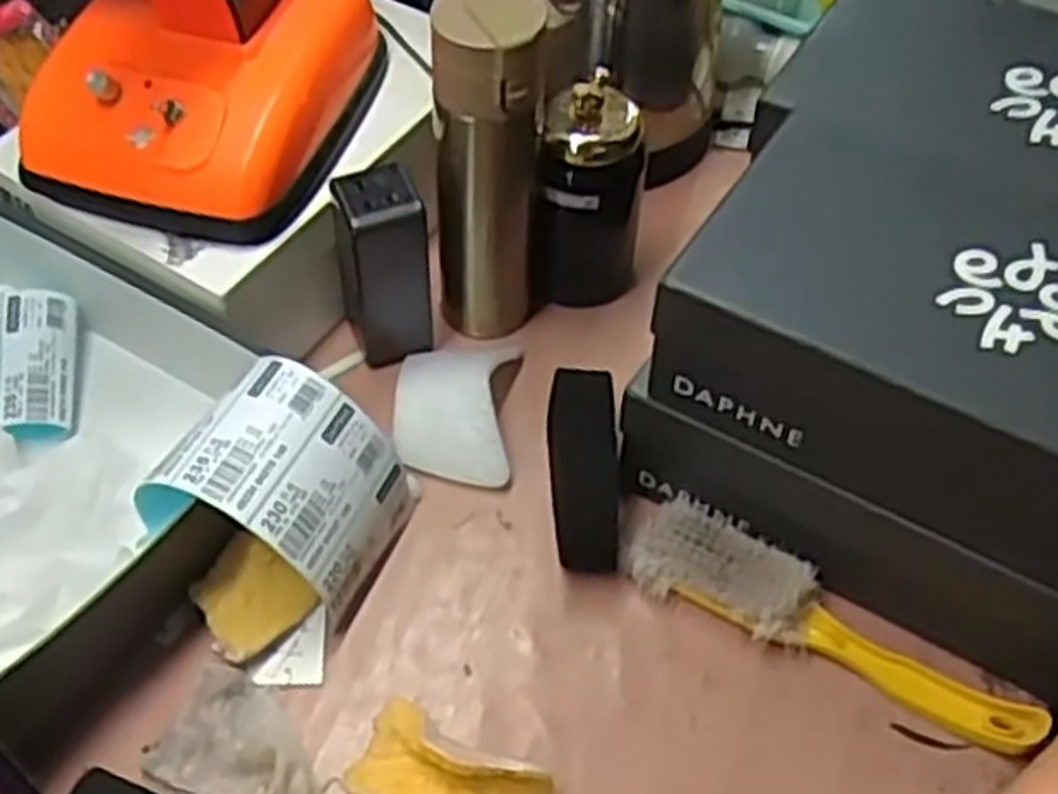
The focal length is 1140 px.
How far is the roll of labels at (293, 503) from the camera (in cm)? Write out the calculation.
Edge pixels: (195, 426), (388, 549)
Real span across the view: about 13.5 cm
Apparent span = sqrt((388 - 195)^2 + (549 - 426)^2) = 229 px
Depth = focal length * real span / apparent span = 1140 * 13.5 / 229 = 67.2 cm
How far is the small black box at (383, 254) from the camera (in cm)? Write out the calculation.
Edge pixels: (375, 166), (395, 364)
Real span across the view: about 13.0 cm
Apparent span = sqrt((395 - 375)^2 + (364 - 166)^2) = 199 px
Depth = focal length * real span / apparent span = 1140 * 13.0 / 199 = 74.5 cm
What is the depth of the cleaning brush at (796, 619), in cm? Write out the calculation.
Edge pixels: (633, 528), (1048, 736)
Real span across the view: about 26.3 cm
Apparent span = sqrt((1048 - 633)^2 + (736 - 528)^2) = 464 px
Depth = focal length * real span / apparent span = 1140 * 26.3 / 464 = 64.6 cm
